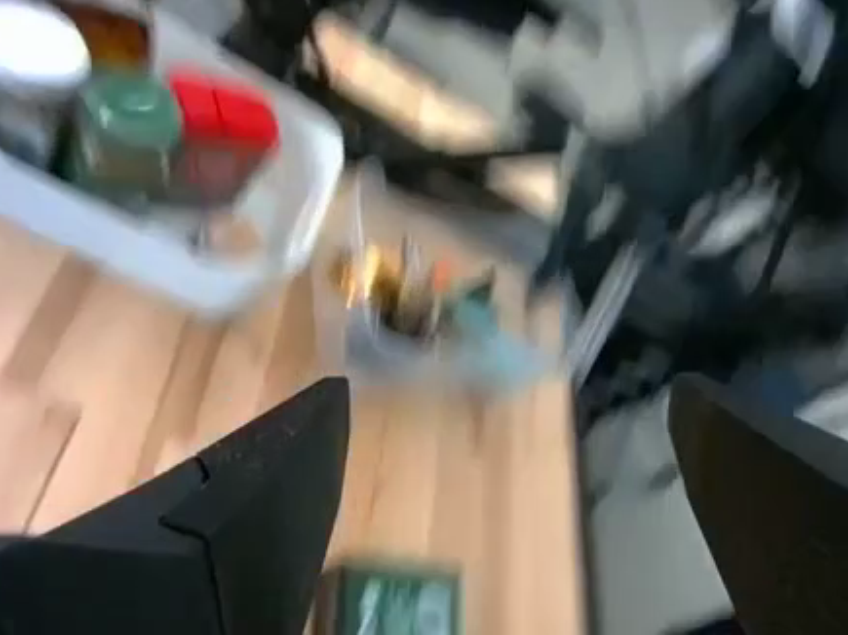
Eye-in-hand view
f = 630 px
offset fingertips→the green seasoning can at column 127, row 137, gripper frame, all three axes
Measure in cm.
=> 16.9 cm to the left, 2.2 cm up, 21.2 cm forward
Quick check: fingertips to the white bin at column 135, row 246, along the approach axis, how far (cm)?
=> 23.6 cm
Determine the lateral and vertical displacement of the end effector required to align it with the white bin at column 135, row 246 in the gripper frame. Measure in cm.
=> 18.7 cm to the left, 4.0 cm down
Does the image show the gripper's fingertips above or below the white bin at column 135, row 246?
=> below
